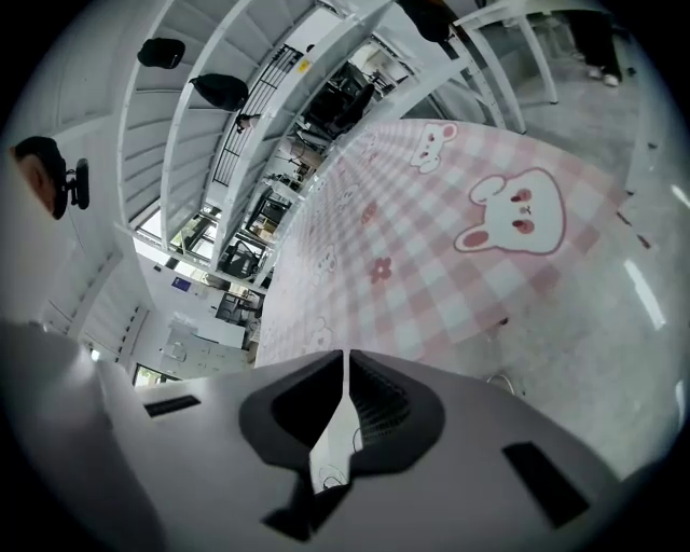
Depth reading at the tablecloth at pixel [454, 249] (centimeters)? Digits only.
11.5

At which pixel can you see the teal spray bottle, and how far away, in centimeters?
no teal spray bottle visible

